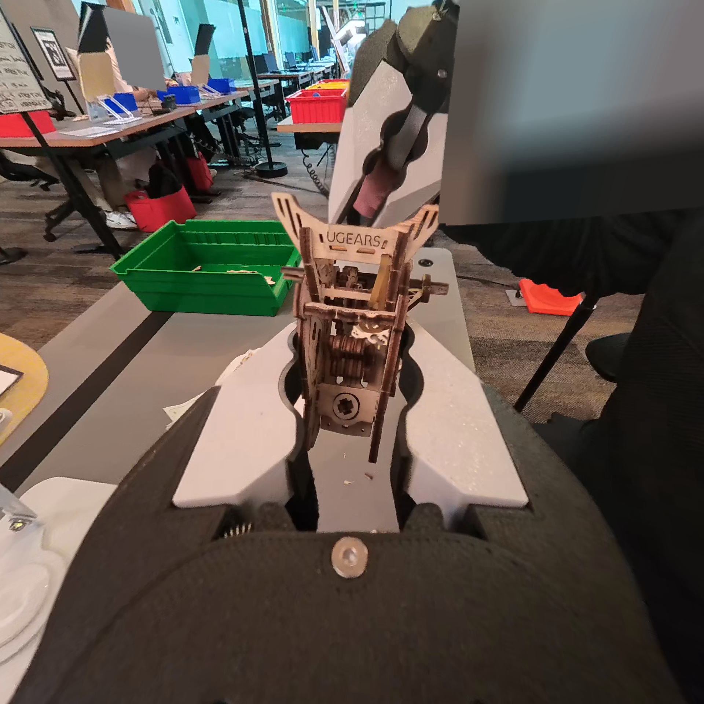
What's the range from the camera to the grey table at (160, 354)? around 20.1 in
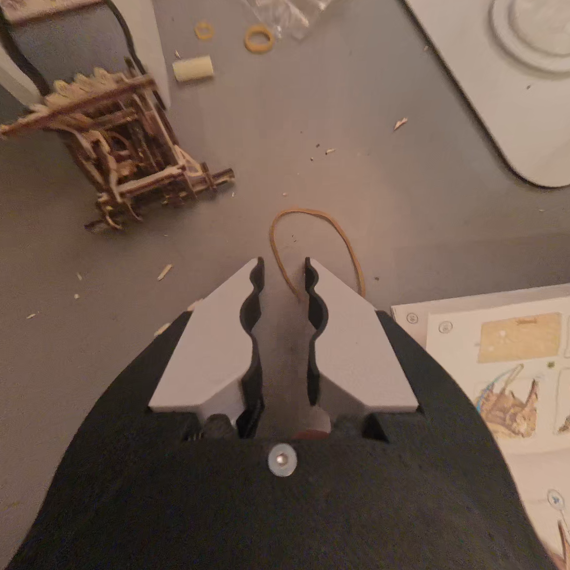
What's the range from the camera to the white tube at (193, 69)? around 6.7 in
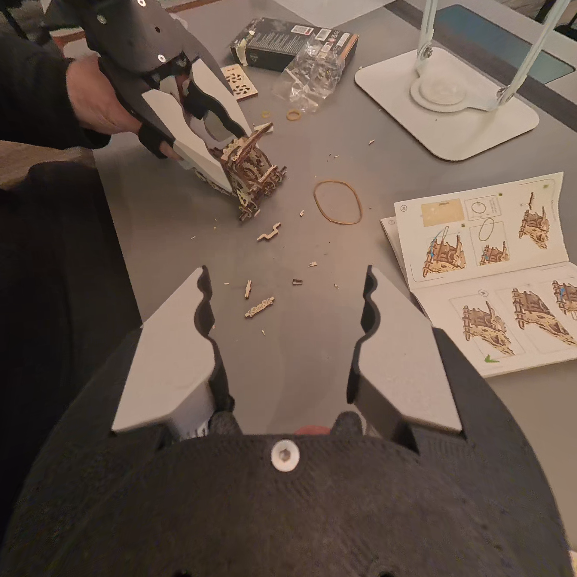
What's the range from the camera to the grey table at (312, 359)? around 8.5 in
